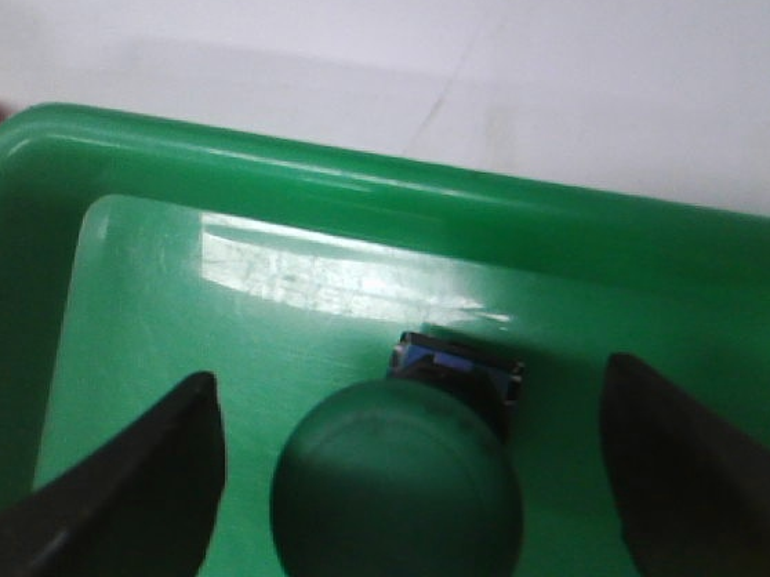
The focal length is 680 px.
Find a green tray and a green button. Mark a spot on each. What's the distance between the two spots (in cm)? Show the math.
Green tray: at (268, 262), depth ~ 19.0 cm
Green button: at (395, 483), depth ~ 10.0 cm
Offset in the image plane ~ 4.6 cm
Depth offset = 19.0 - 10.0 = 9.0 cm
Straight-line distance = sqrt(offset in the image plane**2 + depth offset**2) = sqrt(4.6**2 + 9.0**2) = 10.1 cm
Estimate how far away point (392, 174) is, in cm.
15.8
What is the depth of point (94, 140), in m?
0.173
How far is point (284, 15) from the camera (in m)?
0.193
